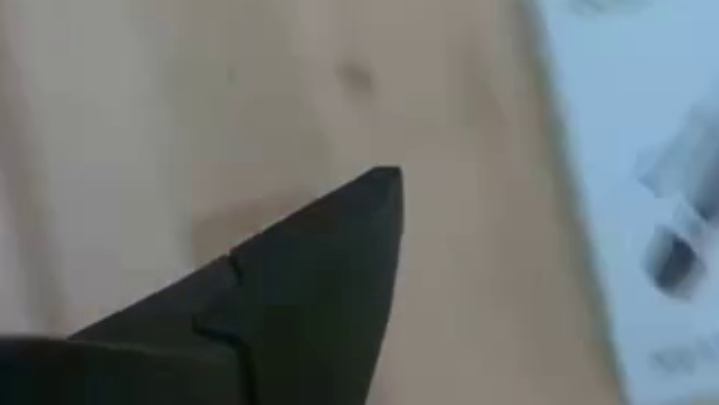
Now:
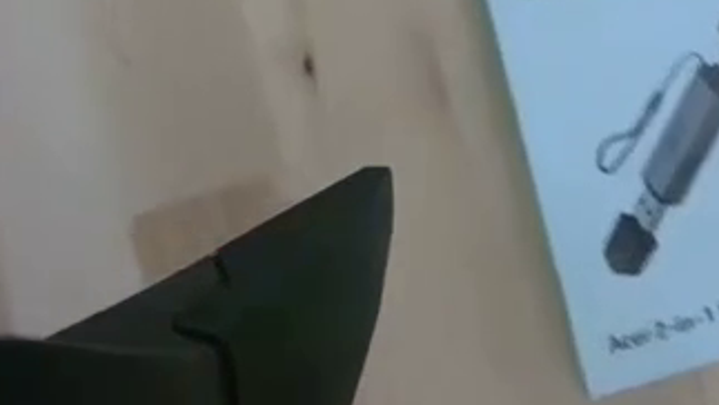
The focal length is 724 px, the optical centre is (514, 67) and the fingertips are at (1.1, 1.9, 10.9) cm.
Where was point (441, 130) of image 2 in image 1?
[487, 142]
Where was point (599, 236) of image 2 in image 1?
[641, 250]
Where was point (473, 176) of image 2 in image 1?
[516, 187]
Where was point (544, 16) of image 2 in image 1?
[595, 31]
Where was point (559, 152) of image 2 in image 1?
[606, 165]
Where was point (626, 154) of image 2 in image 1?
[666, 167]
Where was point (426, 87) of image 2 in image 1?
[474, 103]
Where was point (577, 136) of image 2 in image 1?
[622, 149]
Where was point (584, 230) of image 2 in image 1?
[626, 243]
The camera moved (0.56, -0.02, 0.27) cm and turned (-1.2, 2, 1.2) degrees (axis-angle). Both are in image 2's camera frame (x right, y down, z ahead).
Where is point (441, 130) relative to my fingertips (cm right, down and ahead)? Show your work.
In image 1: (487, 142)
Lens distortion: small
Corrected for the turn = (487, 142) rotated by (1.2, -2, -1.2) degrees = (463, 128)
Disparity in x = 463 - 441 = 22 px
Pixels from centre = 463 - 514 = -51 px
Depth = (focal length * move right - pixels from centre * move ahead) / disparity = (724 * 0.56 - (-51) * 0.27) / 22 = (405.44 - (-13.77)) / 22 = 419.21 / 22 = 19.1 cm
Right of the camera = (x - centre x) * depth / focal length = (441 - 514) * 19.1 / 724 = -1.9 cm
Down from the camera = (y - centre y) * depth / focal length = (130 - 67) * 19.1 / 724 = 1.7 cm
Offset = (right, down, depth) - fingertips = (-1.9, 1.7, 19.1) - (1.1, 1.9, 10.9) = (-3.0, -0.2, 8.2) cm
Between the fingers? no
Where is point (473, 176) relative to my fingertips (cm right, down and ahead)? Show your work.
In image 1: (516, 187)
Lens distortion: small
Corrected for the turn = (516, 187) rotated by (1.2, -2, -1.2) degrees = (493, 172)
Disparity in x = 493 - 473 = 20 px
Pixels from centre = 493 - 514 = -21 px
Depth = (focal length * move right - pixels from centre * move ahead) / disparity = (724 * 0.56 - (-21) * 0.27) / 20 = (405.44 - (-5.67)) / 20 = 411.11 / 20 = 20.6 cm
Right of the camera = (x - centre x) * depth / focal length = (473 - 514) * 20.6 / 724 = -1.2 cm
Down from the camera = (y - centre y) * depth / focal length = (176 - 67) * 20.6 / 724 = 3.1 cm
Offset = (right, down, depth) - fingertips = (-1.2, 3.1, 20.6) - (1.1, 1.9, 10.9) = (-2.3, 1.2, 9.7) cm
Between the fingers? no
